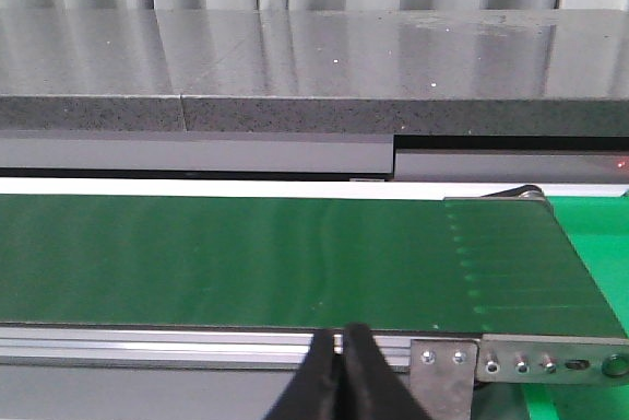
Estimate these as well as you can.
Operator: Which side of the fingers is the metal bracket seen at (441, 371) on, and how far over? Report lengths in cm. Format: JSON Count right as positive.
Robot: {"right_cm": 5.0}
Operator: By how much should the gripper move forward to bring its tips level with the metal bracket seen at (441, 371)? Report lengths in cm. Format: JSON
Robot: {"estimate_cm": 13.7}
